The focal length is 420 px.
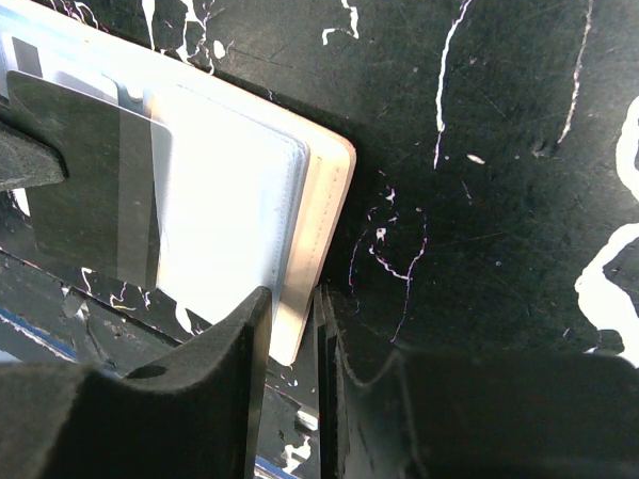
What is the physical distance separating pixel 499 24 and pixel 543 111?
0.02 meters

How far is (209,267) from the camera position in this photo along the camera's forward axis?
16.0cm

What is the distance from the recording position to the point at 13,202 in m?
0.22

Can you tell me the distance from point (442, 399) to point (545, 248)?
94 mm

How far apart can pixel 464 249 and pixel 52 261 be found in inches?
8.64

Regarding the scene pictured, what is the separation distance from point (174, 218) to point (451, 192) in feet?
0.33

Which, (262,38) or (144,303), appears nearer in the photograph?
(262,38)

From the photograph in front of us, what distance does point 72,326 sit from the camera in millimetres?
267

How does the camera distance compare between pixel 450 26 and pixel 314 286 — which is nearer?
pixel 450 26

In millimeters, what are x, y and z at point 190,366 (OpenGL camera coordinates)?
(-23, -22, -73)

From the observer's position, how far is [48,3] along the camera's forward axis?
0.14 metres

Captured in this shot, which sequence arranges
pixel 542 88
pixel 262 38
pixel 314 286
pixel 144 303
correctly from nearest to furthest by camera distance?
pixel 542 88
pixel 262 38
pixel 314 286
pixel 144 303

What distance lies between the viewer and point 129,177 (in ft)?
0.49

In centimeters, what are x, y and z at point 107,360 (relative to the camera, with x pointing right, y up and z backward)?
(-13.8, -7.8, -26.9)

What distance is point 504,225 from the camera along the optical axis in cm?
11.3

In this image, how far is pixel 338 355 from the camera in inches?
3.28

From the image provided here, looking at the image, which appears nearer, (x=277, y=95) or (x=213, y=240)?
(x=277, y=95)

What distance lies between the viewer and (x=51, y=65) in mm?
144

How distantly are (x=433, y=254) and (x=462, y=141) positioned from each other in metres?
0.04

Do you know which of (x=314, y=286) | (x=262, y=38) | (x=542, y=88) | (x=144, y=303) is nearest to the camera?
(x=542, y=88)

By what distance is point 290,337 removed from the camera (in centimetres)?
16.1

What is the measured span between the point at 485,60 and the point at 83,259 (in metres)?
0.17

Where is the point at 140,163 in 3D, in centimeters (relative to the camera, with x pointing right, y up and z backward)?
(-6.2, 2.6, -14.5)
